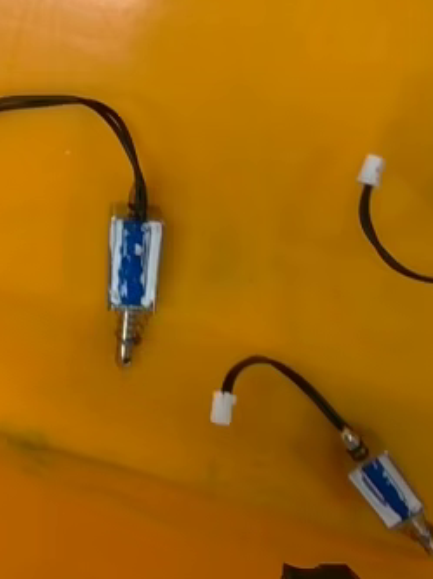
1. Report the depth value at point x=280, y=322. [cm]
22.4 centimetres
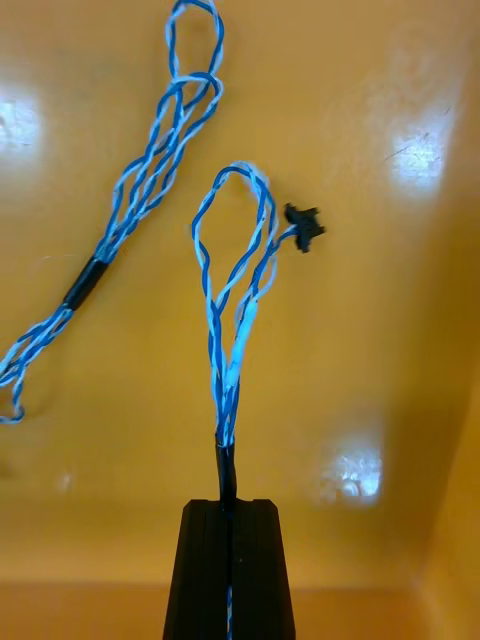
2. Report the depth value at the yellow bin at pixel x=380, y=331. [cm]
14.3 centimetres
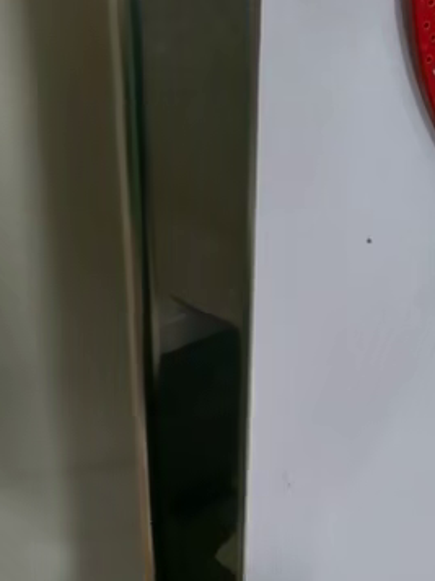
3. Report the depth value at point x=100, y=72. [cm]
8.7 centimetres
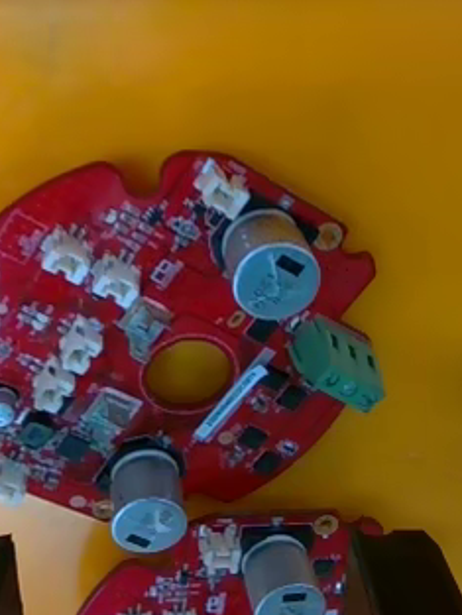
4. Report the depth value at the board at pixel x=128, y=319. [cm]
15.7 centimetres
